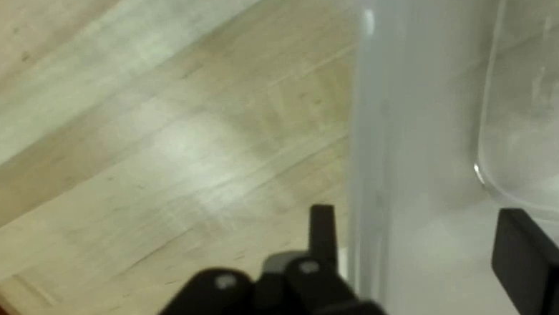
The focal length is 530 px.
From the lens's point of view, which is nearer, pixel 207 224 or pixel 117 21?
pixel 117 21

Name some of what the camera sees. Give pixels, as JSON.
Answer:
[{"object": "clear plastic container", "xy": [376, 104]}]

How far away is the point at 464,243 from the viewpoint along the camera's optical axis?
0.695ft

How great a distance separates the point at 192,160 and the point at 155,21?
59mm

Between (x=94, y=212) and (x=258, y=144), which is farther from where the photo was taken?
(x=94, y=212)

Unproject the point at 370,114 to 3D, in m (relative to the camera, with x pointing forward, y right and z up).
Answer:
(0.198, 0.035, 0.016)

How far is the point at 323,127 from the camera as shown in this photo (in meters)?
0.21

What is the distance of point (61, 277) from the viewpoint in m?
0.29

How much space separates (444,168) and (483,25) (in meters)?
0.06

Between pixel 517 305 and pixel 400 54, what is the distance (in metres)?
0.09

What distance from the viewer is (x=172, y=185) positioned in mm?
240

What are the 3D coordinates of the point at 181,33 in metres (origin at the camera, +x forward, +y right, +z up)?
(0.205, -0.036, 0.047)

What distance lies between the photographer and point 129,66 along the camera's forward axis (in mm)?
218

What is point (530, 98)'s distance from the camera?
0.583ft

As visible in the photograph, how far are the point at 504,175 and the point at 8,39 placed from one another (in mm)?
207

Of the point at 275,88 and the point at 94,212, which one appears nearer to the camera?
the point at 275,88

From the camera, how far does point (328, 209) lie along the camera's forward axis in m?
0.15

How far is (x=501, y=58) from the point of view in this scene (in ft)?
0.57
